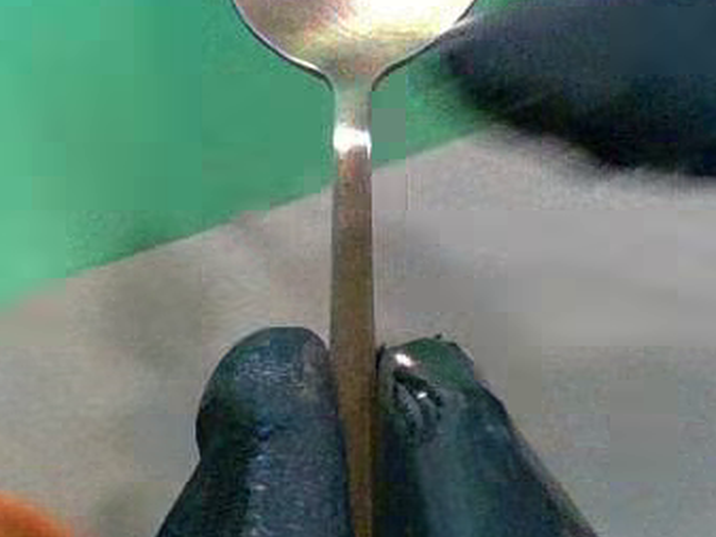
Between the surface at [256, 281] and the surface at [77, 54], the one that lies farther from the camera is the surface at [256, 281].
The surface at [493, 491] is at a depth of 0.067 m.
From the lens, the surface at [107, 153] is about 0.325 m away.
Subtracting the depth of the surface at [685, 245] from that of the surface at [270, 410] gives -0.292 m.
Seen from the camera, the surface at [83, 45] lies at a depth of 0.300 m.
